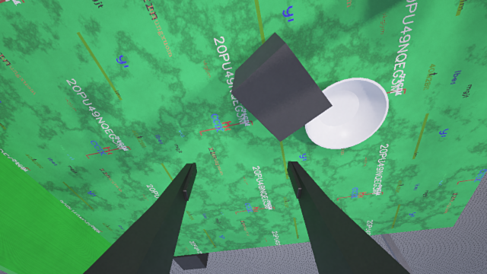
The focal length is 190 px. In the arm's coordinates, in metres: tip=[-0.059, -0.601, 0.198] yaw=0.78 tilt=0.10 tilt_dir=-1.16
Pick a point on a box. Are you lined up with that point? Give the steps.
Box: pixel (278, 89)
Going straight down, the gripper lands at: (245, 85)
Offset right in the image ≈ 0.040 m
Offset up in the image ≈ 0.028 m, after correcting for the viewing angle (in raw pixels, the point is below the landing spot)
Image right, in the arm's axes = (cos(yaw), sin(yaw)) = (cos(0.78), sin(0.78)) = (0.711, 0.703)
Image up, in the arm's axes = (-sin(yaw), cos(yaw)) = (-0.703, 0.711)
Move = offset right · image right + offset up · image up = 0.040 · (0.711, 0.703) + 0.028 · (-0.703, 0.711) = (0.009, 0.048) m
Target = tip + move = (-0.059, -0.601) + (0.009, 0.048) = (-0.050, -0.553) m
Distance to move = √(0.009² + 0.048²) = 0.049 m
Lined up (within 0.02 m)? 0.049 ≥ 0.02, so no
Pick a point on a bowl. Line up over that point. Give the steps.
Bowl: pixel (349, 113)
Going straight down, the gripper lands at: (245, 85)
Offset right in the image ≈ 0.182 m
Offset up in the image ≈ -0.051 m
Image right, in the arm's axes = (cos(yaw), sin(yaw)) = (cos(0.78), sin(0.78)) = (0.711, 0.703)
Image up, in the arm's axes = (-sin(yaw), cos(yaw)) = (-0.703, 0.711)
Move = offset right · image right + offset up · image up = 0.182 · (0.711, 0.703) + (-0.051) · (-0.703, 0.711) = (0.165, 0.092) m
Target = tip + move = (-0.059, -0.601) + (0.165, 0.092) = (0.106, -0.509) m
Distance to move = √(0.165² + 0.092²) = 0.189 m
Lined up before moving (within 0.02 m)? 0.189 ≥ 0.02, so no
